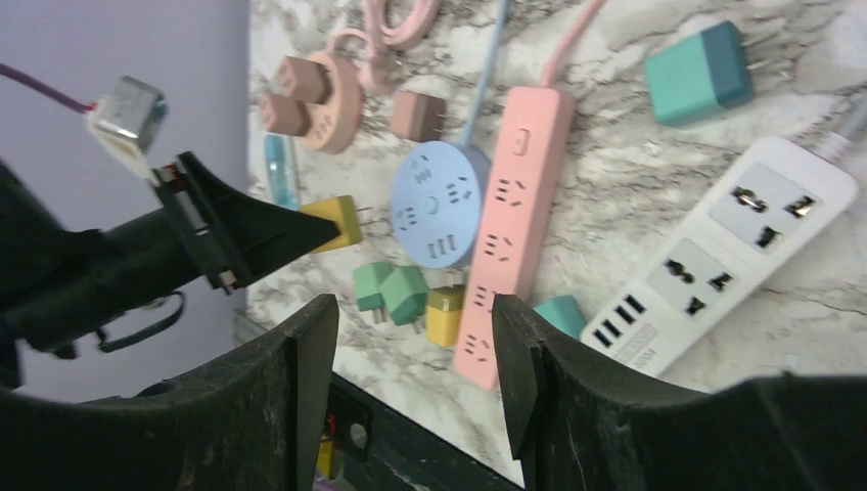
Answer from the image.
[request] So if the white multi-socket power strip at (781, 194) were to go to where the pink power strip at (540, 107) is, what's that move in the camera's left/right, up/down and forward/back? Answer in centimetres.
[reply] 9 to the left, then 7 up, then 9 forward
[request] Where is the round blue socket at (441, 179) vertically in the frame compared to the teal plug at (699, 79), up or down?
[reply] down
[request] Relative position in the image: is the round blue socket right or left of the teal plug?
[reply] left
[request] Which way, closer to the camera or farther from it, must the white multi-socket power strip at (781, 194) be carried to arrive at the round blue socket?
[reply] farther
